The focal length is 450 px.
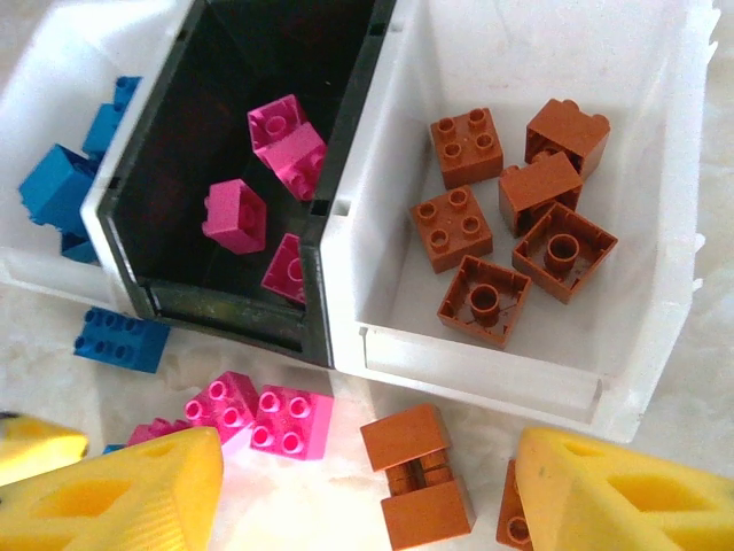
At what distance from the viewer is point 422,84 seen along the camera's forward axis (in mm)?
219

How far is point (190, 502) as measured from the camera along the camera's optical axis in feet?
0.257

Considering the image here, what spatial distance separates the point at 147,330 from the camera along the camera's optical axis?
260 millimetres

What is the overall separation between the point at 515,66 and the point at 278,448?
22.2 cm

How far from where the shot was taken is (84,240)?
29.0cm

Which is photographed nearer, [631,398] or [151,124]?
[631,398]

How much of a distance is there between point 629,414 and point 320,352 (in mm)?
122

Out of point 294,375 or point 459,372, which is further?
point 294,375

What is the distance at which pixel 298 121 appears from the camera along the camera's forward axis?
26.4 centimetres

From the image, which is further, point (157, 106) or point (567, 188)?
point (157, 106)

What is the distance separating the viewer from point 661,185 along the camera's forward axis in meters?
0.143

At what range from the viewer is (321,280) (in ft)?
0.589

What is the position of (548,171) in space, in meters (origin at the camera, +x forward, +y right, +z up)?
(0.200, 0.081, 0.048)

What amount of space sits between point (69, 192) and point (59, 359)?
0.112m

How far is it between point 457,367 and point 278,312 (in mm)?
84

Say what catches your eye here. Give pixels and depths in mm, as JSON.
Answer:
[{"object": "loose orange lego", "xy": [419, 476], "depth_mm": 187}, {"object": "black tray", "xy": [229, 304], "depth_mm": 216}]

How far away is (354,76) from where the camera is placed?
19.4cm

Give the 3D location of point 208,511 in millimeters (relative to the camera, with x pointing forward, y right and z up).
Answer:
(86, -31, -45)
